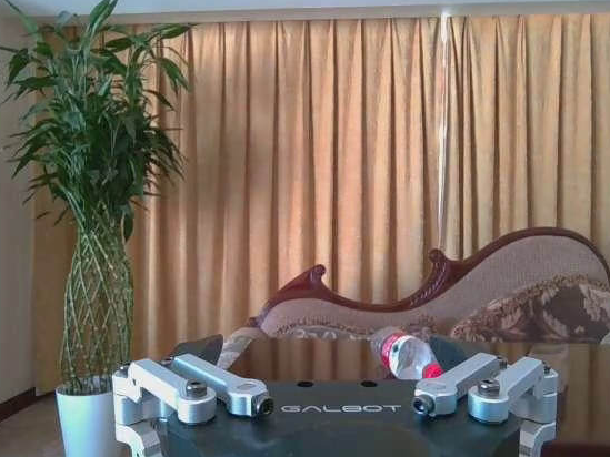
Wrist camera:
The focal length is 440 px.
Q: Estimate, in the real 3D scene, the distance from point (352, 196) to point (50, 230). (Unit: metres)
A: 1.87 m.
Q: Tell me: point (239, 288) or point (83, 448), which is nearer the camera?
A: Point (83, 448).
Q: What's the distance from my viewpoint to point (420, 94)? (Unit: metres)
A: 2.59 m.
Q: depth from camera for point (437, 73)
(Unit: metres)
A: 2.59 m.
Q: Tell me the distance from the camera to point (50, 230). (Unit: metres)
A: 2.68 m.
